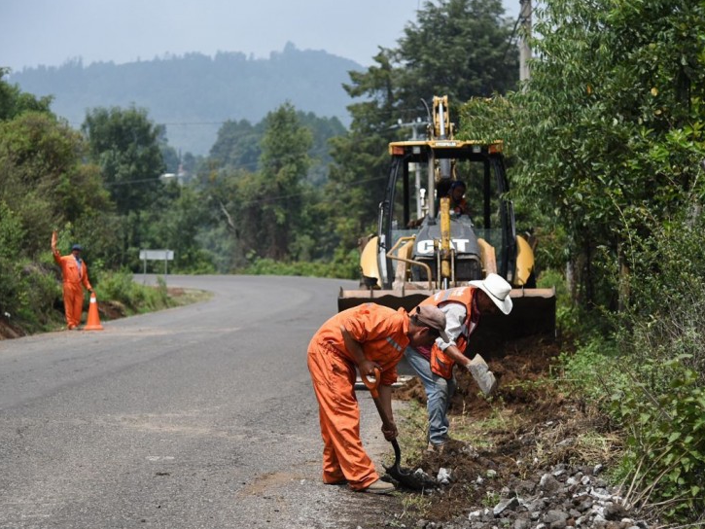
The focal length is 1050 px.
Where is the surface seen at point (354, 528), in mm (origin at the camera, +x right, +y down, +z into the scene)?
(12, 1592, 6310)

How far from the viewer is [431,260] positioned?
12796 millimetres

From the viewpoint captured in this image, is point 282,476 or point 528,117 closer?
point 282,476

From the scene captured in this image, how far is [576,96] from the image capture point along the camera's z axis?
487 inches

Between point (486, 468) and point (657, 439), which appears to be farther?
point (486, 468)

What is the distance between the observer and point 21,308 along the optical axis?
2139 centimetres

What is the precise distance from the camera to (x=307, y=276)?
63434 millimetres

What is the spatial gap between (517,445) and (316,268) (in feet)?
189

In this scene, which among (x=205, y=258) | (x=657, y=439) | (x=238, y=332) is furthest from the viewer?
(x=205, y=258)

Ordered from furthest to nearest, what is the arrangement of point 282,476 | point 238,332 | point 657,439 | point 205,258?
point 205,258, point 238,332, point 282,476, point 657,439

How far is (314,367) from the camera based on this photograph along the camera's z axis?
7.47m

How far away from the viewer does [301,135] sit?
249ft

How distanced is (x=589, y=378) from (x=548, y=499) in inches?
132

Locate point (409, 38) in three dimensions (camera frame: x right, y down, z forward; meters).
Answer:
(2.90, -11.41, 53.09)

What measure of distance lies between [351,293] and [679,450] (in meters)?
6.05

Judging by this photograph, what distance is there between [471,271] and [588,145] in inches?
86.4

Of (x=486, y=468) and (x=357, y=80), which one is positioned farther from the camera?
(x=357, y=80)

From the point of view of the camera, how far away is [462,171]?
21.6m

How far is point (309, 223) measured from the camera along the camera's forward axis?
7793cm

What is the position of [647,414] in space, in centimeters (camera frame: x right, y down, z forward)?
(178, 91, 636)

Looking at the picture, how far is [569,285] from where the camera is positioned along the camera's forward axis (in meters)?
18.5

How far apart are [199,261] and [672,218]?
2606 inches

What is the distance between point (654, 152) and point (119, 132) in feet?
216
